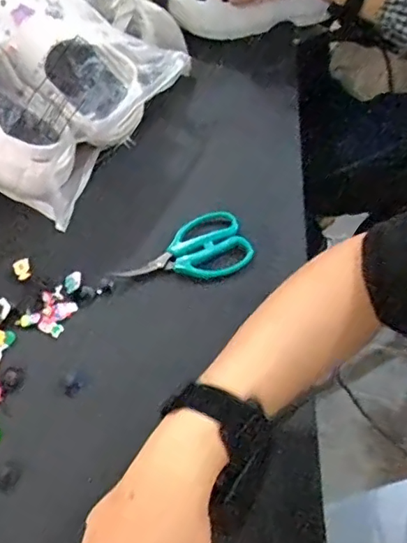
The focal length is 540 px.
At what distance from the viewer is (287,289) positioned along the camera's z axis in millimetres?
406

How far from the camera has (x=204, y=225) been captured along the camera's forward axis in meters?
0.612

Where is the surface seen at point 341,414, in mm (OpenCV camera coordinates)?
(311, 327, 1249)

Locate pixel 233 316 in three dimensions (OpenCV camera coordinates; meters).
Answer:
(0.032, 0.050, 0.596)

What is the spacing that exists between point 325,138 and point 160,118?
58.0 cm

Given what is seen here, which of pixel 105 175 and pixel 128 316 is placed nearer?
pixel 128 316

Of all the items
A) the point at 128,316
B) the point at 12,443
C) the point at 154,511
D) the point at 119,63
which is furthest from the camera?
the point at 119,63

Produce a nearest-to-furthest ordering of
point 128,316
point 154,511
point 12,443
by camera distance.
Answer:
1. point 154,511
2. point 12,443
3. point 128,316

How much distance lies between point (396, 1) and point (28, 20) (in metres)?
0.474

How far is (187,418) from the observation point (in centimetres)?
31.6

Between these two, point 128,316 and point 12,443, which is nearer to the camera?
point 12,443

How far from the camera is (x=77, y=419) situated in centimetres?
50.7

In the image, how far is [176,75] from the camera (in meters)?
0.695

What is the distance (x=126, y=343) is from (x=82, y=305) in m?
0.065

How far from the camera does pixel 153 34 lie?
757 mm

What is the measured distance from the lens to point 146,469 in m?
0.307

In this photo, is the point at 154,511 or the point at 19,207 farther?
the point at 19,207

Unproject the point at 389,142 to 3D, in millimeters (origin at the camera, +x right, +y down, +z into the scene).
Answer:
(395, -274, 1212)

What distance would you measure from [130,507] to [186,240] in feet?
1.163

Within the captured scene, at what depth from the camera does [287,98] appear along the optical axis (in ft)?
2.532

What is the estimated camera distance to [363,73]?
102.6 centimetres

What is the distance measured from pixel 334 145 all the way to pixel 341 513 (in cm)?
80.6

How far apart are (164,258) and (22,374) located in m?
0.194
